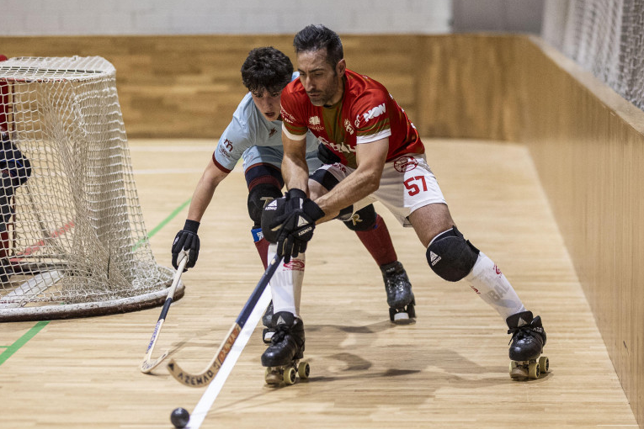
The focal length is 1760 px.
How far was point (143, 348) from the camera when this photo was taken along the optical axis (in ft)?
26.7

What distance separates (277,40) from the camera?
69.9ft

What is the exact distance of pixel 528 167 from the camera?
17.9m

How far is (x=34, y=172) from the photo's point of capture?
32.1ft

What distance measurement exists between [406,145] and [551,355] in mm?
1174

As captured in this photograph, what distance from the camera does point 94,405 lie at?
22.4 feet

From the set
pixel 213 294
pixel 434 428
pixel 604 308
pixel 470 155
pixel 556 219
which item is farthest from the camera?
pixel 470 155

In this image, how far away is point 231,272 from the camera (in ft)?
35.6

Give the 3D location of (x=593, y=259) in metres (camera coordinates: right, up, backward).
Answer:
(1.42, -0.24, -9.22)

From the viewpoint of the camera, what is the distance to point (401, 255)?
11.7 metres

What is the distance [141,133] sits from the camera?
2235cm

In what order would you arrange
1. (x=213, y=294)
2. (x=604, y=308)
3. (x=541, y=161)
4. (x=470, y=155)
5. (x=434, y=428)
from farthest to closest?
(x=470, y=155)
(x=541, y=161)
(x=213, y=294)
(x=604, y=308)
(x=434, y=428)

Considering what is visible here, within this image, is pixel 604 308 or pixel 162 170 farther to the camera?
pixel 162 170

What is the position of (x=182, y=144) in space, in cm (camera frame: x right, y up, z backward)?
(-171, 86, -2154)

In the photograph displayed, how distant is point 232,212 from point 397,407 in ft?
25.0

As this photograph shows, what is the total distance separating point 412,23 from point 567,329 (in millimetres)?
14354

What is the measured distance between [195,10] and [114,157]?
1329 centimetres

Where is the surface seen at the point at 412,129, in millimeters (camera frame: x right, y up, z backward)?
(401, 373, -7764)

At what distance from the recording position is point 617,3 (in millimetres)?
11681

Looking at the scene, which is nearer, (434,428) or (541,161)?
(434,428)

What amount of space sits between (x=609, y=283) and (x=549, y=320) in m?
0.83

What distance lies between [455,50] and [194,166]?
403cm

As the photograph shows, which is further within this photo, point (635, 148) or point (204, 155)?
point (204, 155)
